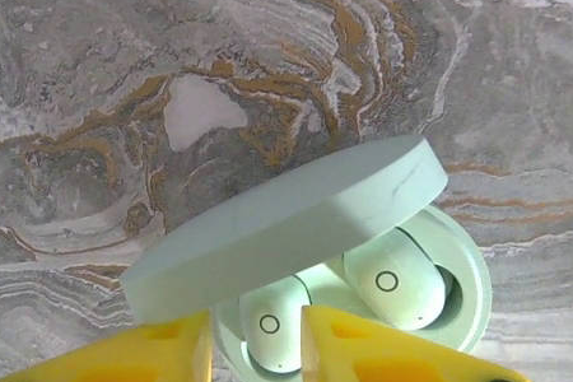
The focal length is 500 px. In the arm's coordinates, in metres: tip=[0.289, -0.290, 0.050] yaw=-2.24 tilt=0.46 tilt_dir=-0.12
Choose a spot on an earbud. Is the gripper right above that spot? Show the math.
Earbud: pixel (390, 273)
Going straight down, the gripper lands at: (266, 311)
Gap right in the image ≈ 0.025 m
Gap up in the image ≈ 0.011 m
Image right, in the arm's axes = (cos(yaw), sin(yaw)) = (cos(-2.24), sin(-2.24)) = (-0.620, -0.784)
Image up, in the arm's axes = (-sin(yaw), cos(yaw)) = (0.784, -0.620)
Move = gap right * image right + gap up * image up = 0.025 * (-0.620, -0.784) + 0.011 * (0.784, -0.620) = (-0.007, -0.026) m
New position = tip + move = (0.289, -0.290) + (-0.007, -0.026) = (0.282, -0.316) m
Distance to move = sqrt((-0.007)^2 + (-0.026)^2) = 0.027 m
Lined up (within 0.02 m)? 0.027 >= 0.02, so no
